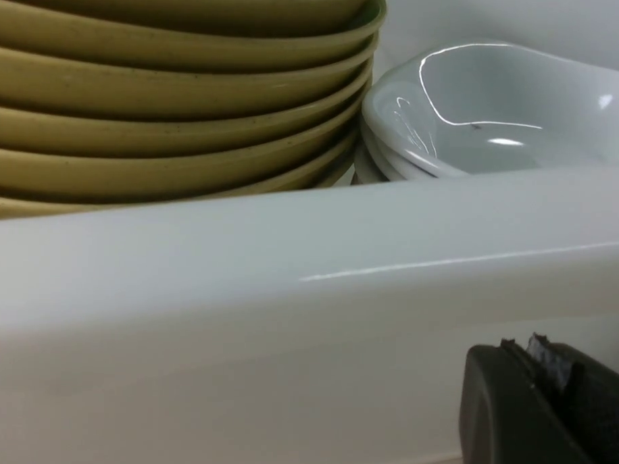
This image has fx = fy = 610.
[request] how far is point column 517, row 256 from point column 253, row 88 in real life
A rough figure will do.
[reply] 98 mm
[request] Work out which of point column 517, row 256 and point column 253, row 88 is closer to the camera.
[reply] Point column 517, row 256
[request] Is it the case that point column 286, row 59 is closer to the camera than point column 523, row 142? Yes or no?
[reply] Yes
[request] what depth is point column 431, row 311 at
A rough figure will do.
[reply] 111 mm
[request] Does point column 232, row 340 lie beyond 200 mm of the camera? Yes or no?
[reply] No
[request] So how far away from us is point column 319, row 212 in this picture? A rough figure will do.
[reply] 115 mm
